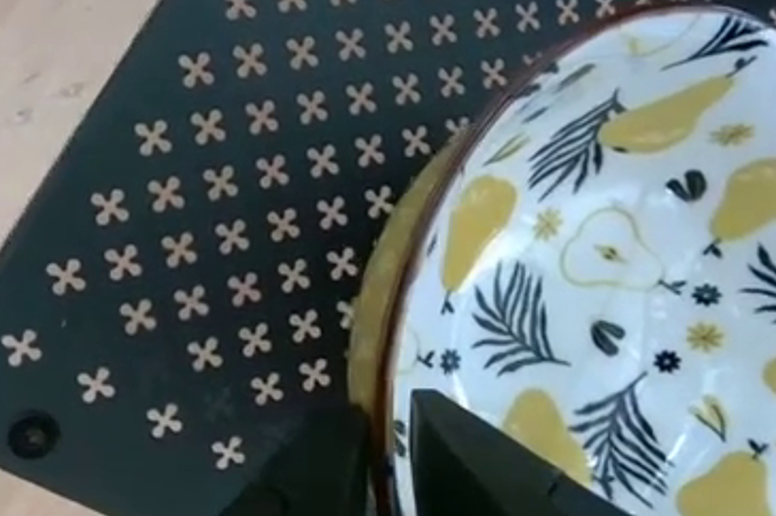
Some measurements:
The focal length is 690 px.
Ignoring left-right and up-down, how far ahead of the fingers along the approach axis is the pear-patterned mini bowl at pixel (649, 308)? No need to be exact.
46 millimetres

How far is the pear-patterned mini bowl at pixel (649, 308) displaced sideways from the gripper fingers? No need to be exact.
Right: 65 millimetres

